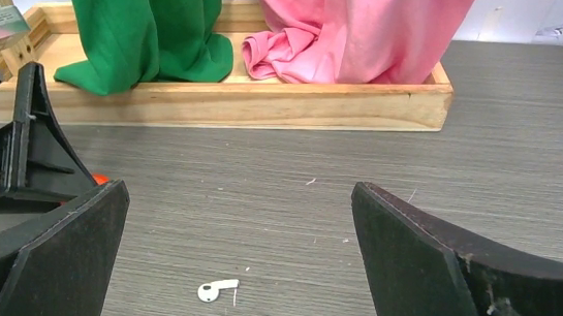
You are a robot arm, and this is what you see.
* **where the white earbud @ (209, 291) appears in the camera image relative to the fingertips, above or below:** Below
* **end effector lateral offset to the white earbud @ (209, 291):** Left: 1.0 in
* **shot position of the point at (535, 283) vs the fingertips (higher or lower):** Lower
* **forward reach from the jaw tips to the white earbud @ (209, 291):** 1.2 in
